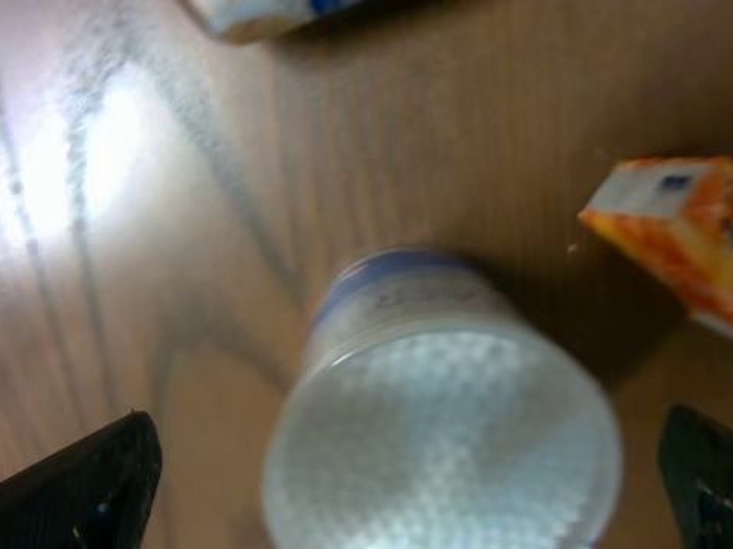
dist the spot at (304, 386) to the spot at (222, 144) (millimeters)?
98 mm
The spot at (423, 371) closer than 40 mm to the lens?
no
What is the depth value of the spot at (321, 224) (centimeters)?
17.5 cm
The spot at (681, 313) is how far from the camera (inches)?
7.3 in
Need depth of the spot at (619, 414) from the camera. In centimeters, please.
19.7 cm
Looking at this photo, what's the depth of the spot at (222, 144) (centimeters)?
16.7 cm
